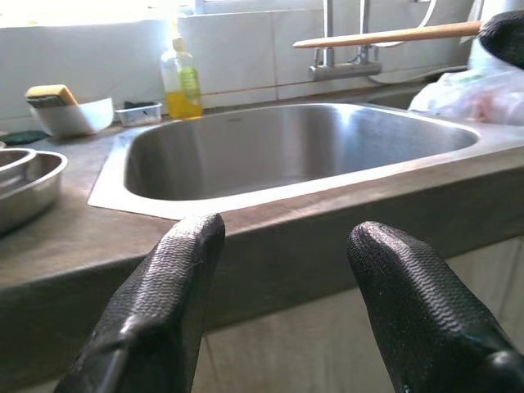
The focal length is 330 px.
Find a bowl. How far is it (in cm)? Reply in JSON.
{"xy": [84, 119], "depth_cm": 56.4}
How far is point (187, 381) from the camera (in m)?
0.067
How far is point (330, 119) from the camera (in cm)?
68.2
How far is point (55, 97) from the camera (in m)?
0.528
